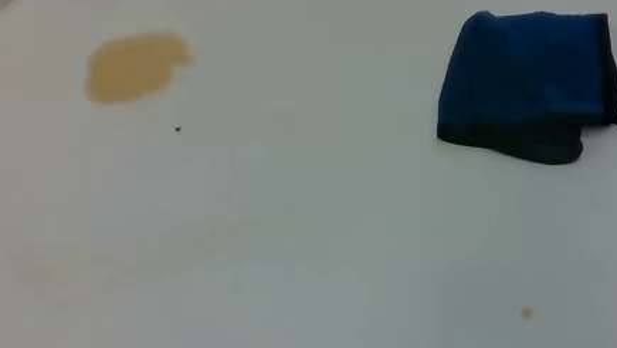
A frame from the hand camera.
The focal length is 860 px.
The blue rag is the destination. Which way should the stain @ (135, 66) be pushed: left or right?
Right.
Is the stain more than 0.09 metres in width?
No.
